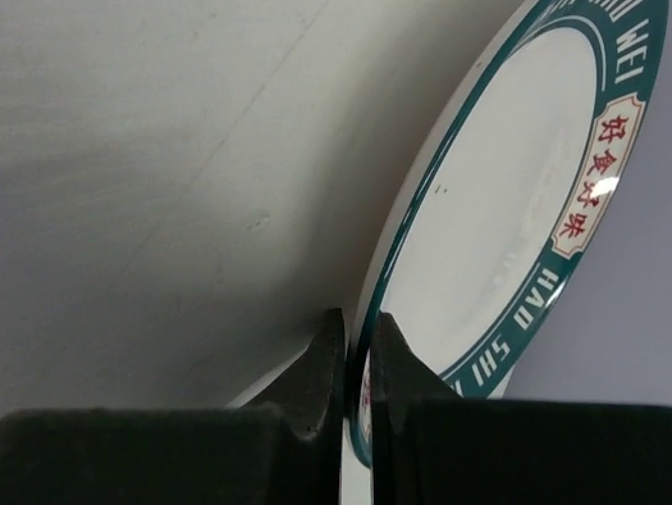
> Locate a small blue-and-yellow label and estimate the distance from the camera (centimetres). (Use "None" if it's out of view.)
None
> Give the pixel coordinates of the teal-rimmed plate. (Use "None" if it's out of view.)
(506,217)
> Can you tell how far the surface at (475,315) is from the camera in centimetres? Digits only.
23.9
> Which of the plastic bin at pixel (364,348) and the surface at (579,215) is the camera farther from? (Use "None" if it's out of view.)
None
